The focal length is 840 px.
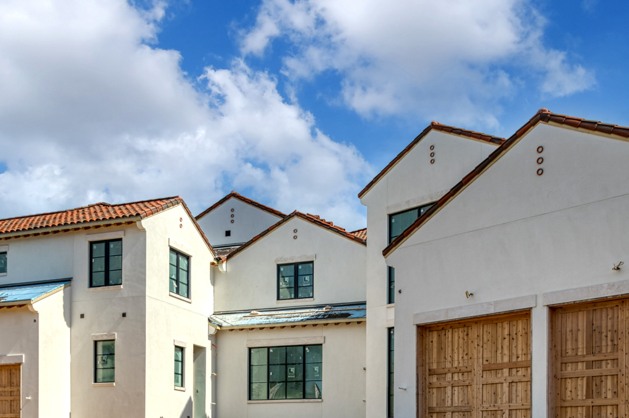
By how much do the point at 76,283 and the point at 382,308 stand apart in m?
9.36

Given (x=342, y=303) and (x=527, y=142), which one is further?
(x=342, y=303)

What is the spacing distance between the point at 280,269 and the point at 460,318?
11643 millimetres

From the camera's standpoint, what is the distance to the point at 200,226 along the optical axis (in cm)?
3391

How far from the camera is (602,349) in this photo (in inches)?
603

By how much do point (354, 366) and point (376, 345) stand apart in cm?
217

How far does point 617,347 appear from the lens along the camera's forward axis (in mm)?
15067

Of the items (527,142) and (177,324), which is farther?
(177,324)

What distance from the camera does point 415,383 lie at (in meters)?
18.5

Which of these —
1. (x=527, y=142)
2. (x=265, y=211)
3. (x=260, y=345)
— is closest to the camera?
(x=527, y=142)

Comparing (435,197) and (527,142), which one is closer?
(527,142)

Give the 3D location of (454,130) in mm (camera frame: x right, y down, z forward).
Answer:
(3708, -2066, 22545)

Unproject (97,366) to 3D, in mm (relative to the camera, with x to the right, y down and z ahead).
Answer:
(-6502, 4725, 24885)

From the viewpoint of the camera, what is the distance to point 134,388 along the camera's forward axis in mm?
24187

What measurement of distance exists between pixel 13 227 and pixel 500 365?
55.0ft

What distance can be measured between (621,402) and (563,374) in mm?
1308

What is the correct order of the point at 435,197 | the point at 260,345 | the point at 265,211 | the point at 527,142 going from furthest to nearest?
the point at 265,211 > the point at 260,345 > the point at 435,197 > the point at 527,142

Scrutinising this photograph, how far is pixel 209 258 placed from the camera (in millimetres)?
29165

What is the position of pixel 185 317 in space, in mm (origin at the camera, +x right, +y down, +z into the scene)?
(-4158, 3479, 26815)

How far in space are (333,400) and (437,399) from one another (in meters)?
7.95

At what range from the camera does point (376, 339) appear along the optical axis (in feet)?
77.9

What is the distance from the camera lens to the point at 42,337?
23791 mm

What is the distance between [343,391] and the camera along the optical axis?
84.2ft
